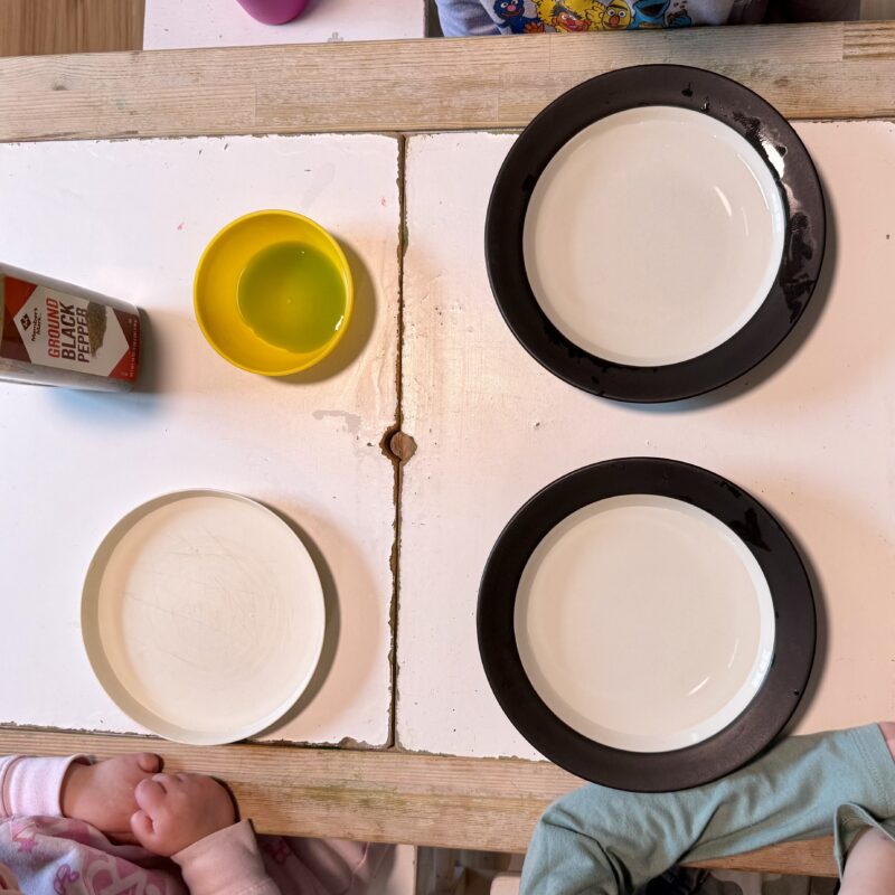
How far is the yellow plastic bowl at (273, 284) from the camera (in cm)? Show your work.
Opposite edges: (273, 210), (273, 377)
True span ≈ 17.4 cm
Span in the image = 377 - 210 = 167 px
Focal length ≈ 770 px
Distance = focal length * true span / span in the image = 770 * 17.4 / 167 = 80.2 cm
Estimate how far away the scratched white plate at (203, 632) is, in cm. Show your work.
Opposite edges: (203, 490), (203, 744)
True span ≈ 27.1 cm
Span in the image = 744 - 490 = 254 px
Distance = focal length * true span / span in the image = 770 * 27.1 / 254 = 82.2 cm
